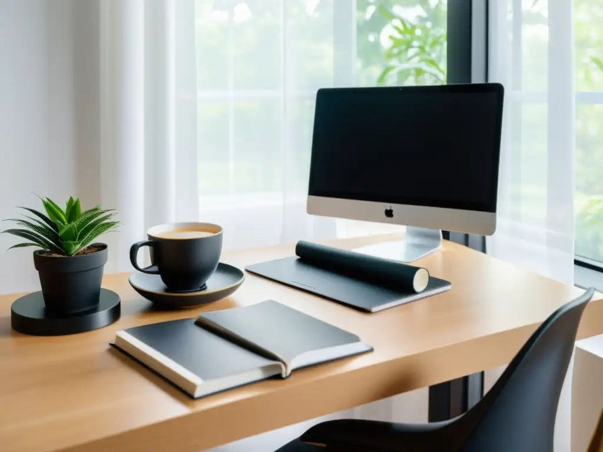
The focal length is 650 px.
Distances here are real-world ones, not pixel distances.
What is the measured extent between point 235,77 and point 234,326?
3.52ft

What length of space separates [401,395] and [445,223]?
903mm

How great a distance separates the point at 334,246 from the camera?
1641 millimetres

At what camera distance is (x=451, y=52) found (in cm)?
203

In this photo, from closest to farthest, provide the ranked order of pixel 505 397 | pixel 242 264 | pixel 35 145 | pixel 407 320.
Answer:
pixel 505 397 < pixel 407 320 < pixel 242 264 < pixel 35 145

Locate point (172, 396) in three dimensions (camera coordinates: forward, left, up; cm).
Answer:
(81, 16, -21)

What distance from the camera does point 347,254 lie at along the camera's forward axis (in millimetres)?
1312

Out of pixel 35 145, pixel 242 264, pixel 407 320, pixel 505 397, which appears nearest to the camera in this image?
pixel 505 397

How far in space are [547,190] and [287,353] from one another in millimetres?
1043

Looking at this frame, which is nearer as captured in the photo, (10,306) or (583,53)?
(10,306)

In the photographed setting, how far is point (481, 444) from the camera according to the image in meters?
0.81

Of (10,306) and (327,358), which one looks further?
(10,306)

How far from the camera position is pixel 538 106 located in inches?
67.7

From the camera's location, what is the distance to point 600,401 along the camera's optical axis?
153 cm

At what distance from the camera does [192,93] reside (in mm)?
1782

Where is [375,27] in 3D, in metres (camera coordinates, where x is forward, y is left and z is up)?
(2.07, -0.24, 0.63)

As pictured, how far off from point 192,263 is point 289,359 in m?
0.31

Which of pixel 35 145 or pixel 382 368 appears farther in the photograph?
pixel 35 145

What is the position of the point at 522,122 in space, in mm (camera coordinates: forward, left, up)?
(1773, -599, 280)

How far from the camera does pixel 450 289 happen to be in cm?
126

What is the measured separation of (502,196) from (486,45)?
1.56ft

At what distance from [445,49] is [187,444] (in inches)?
67.9

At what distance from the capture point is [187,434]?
770mm
